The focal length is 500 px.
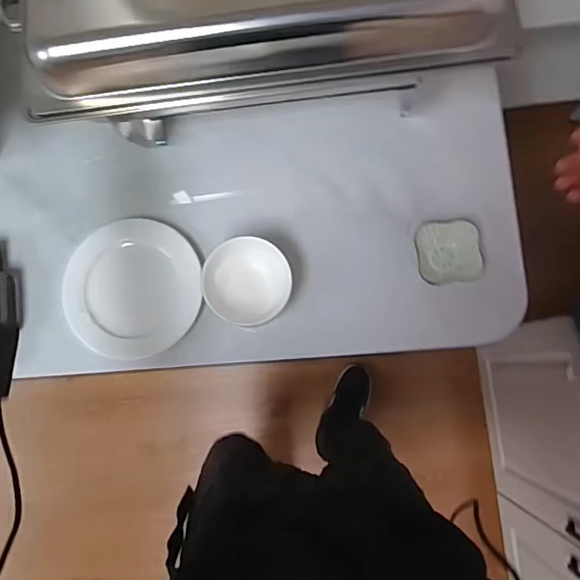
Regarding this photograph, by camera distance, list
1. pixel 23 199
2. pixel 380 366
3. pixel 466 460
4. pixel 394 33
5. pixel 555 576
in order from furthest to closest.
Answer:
pixel 380 366, pixel 466 460, pixel 555 576, pixel 23 199, pixel 394 33

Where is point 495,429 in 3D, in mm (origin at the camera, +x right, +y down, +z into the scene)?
(526, 355, 1274)

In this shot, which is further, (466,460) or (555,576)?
(466,460)

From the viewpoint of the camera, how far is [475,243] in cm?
68.5

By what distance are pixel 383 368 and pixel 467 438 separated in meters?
0.306

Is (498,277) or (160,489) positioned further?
(160,489)

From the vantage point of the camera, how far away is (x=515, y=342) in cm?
120.2

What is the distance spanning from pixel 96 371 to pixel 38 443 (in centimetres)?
108.3

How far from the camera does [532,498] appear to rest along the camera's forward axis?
1.151 m

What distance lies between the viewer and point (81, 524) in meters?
1.627

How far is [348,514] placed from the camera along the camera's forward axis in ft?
1.605

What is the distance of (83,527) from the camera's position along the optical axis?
162.5 cm

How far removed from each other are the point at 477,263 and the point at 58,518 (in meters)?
1.567

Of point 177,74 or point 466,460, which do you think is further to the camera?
point 466,460

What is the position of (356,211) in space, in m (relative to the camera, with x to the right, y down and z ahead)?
(0.100, -0.117, 0.748)

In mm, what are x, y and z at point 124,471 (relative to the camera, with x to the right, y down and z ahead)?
(-560, 612, 1685)

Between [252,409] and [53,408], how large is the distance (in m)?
0.652

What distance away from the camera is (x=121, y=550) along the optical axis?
1.628 m

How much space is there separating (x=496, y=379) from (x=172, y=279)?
2.983 ft

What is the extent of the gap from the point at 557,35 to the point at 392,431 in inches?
53.28

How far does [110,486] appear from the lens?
1672mm

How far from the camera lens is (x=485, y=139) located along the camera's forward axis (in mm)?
743

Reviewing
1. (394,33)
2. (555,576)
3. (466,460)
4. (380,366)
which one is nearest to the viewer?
(394,33)
